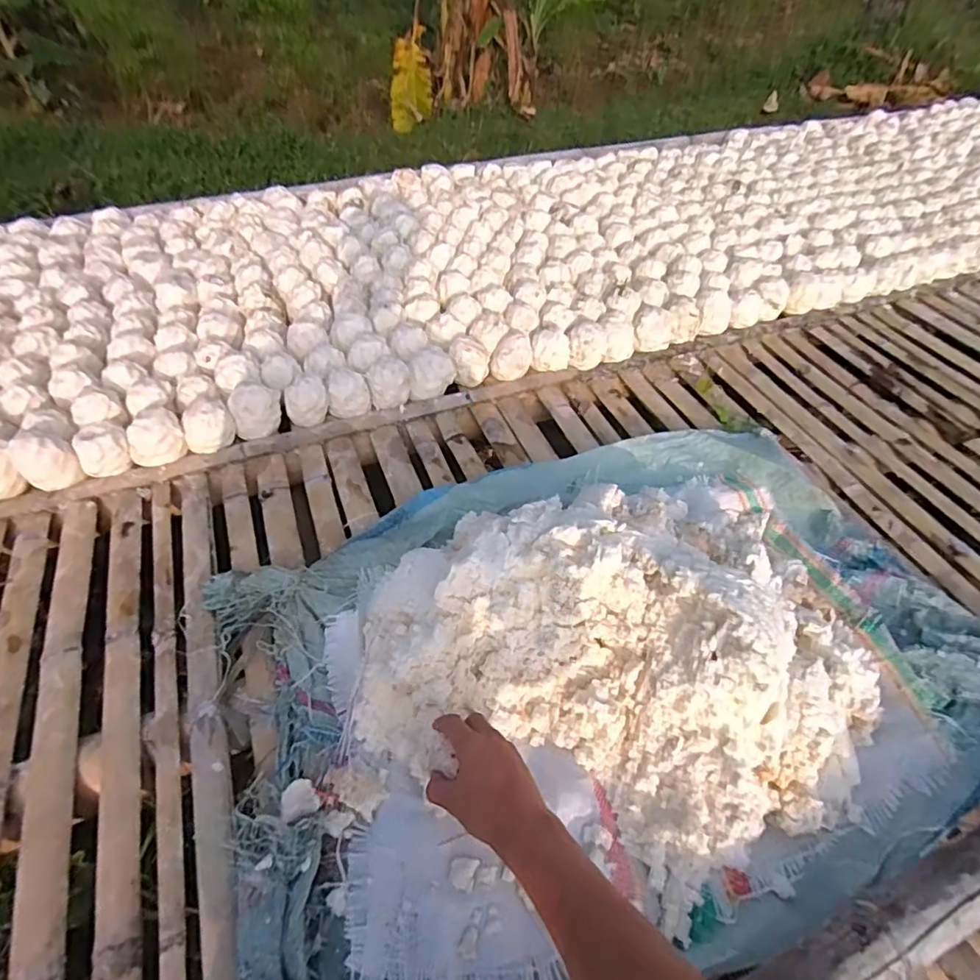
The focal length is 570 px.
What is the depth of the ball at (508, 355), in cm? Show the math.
Endpoints: (511, 330), (511, 381)
Actual span ≈ 10.6 cm
Span in pixels = 381 − 330 = 51 px
Distance = focal length × actual span / span in pixels = 570 × 10.6 / 51 = 118.5 cm
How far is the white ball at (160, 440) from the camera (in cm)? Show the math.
Endpoints: (147, 408), (163, 465)
Actual span ≈ 10.1 cm
Span in pixels = √((163 − 147)² + (465 − 408)²) = 59 px
Distance = focal length × actual span / span in pixels = 570 × 10.1 / 59 = 97.6 cm
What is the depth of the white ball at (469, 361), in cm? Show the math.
Endpoints: (469, 335), (469, 388)
Actual span ≈ 10.7 cm
Span in pixels = 388 − 335 = 53 px
Distance = focal length × actual span / span in pixels = 570 × 10.7 / 53 = 115.1 cm
